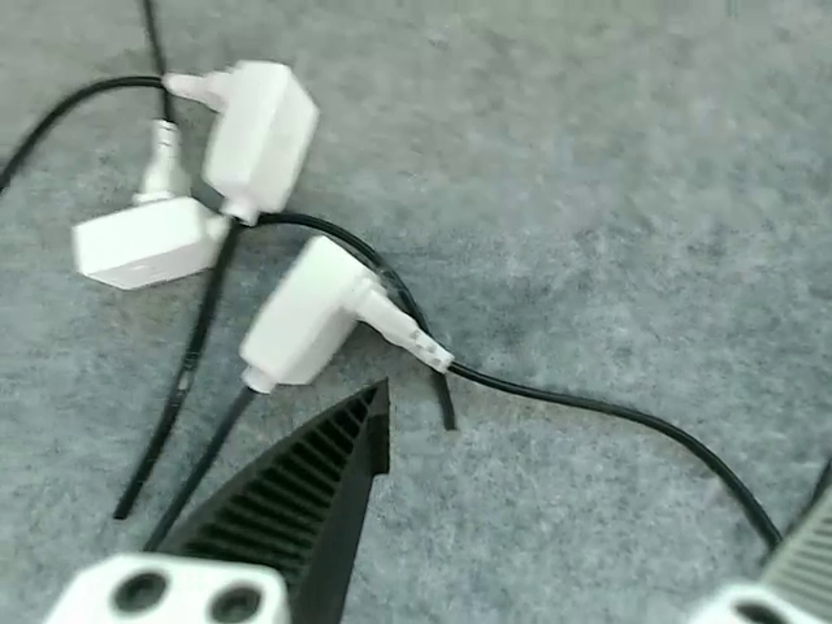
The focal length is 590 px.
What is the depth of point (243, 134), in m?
0.204
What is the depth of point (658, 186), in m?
0.193
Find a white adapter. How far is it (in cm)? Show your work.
Location: (264, 129)
Opposite edges: (230, 69), (285, 203)
Apparent size = √((285 - 230)² + (203 - 69)²) = 145 px
Actual size ≈ 5.1 cm
Depth = focal length · actual size / apparent size = 590 · 5.1 / 145 = 20.8 cm
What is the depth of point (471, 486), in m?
0.193
